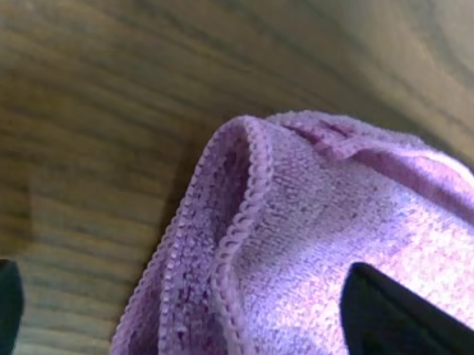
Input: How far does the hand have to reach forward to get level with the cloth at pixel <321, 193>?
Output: That'd be 3.5 cm.
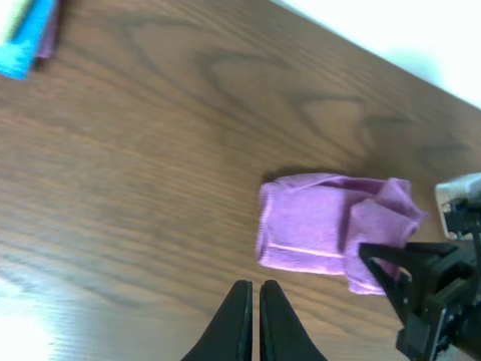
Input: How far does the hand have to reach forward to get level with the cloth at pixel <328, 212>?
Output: That'd be 23.4 cm.
